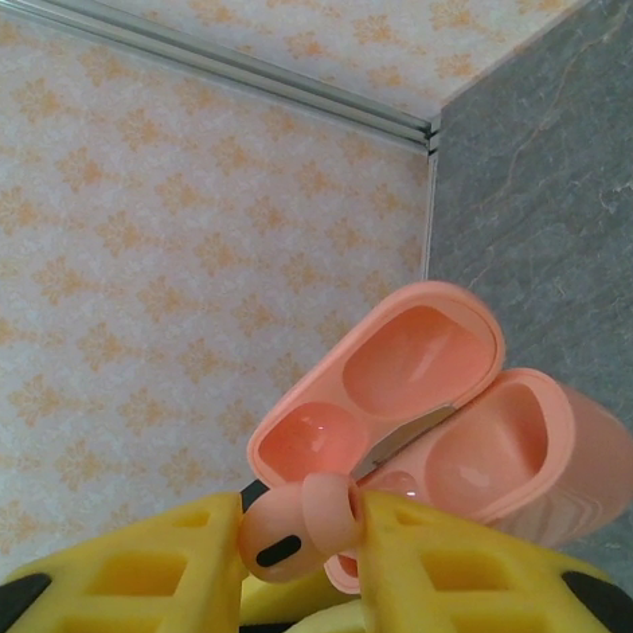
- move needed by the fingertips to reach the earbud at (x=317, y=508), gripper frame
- 2 millimeters to the right, then 10 millimeters up, then 8 millimeters back
